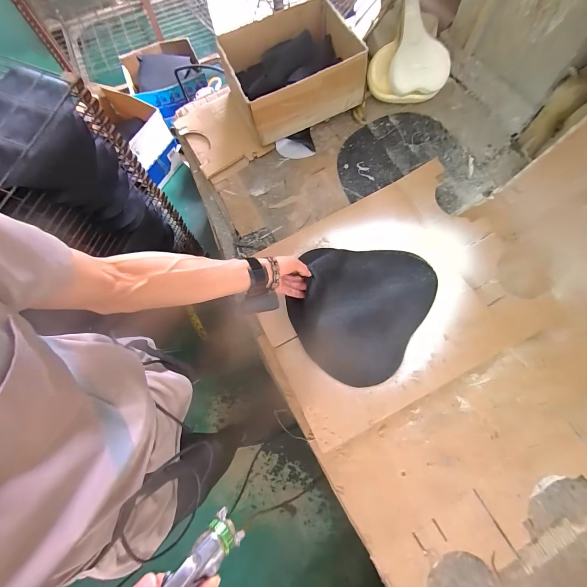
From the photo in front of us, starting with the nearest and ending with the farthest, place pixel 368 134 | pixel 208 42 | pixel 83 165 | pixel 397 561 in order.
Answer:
pixel 397 561 < pixel 83 165 < pixel 368 134 < pixel 208 42

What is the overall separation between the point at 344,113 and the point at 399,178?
26.4 cm

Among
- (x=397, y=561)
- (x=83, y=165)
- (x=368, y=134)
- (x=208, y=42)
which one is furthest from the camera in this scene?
(x=208, y=42)

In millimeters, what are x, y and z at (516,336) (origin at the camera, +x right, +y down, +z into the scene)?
(487, 94, 617)

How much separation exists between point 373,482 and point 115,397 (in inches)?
19.91

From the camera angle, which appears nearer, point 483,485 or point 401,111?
point 483,485

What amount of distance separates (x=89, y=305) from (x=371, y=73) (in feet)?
3.066

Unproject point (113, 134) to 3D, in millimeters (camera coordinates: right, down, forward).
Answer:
(-500, -440, 783)

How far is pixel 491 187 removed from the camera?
2.449ft

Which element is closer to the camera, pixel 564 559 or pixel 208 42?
pixel 564 559

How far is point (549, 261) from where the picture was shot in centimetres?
69.8

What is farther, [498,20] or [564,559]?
[498,20]

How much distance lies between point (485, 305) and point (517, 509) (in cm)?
40.3

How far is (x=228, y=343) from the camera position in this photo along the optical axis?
1416 mm

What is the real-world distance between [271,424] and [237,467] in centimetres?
22.3

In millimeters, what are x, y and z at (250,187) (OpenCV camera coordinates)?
(-123, -301, 806)

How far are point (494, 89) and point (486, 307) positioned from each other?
64.4 cm

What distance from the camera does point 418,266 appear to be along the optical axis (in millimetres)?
697

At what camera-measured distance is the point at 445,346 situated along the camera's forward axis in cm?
62.7

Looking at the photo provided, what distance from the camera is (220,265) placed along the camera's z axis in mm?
472

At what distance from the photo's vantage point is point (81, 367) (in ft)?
1.263

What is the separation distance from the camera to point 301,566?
117.0 centimetres

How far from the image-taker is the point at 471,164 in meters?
0.772
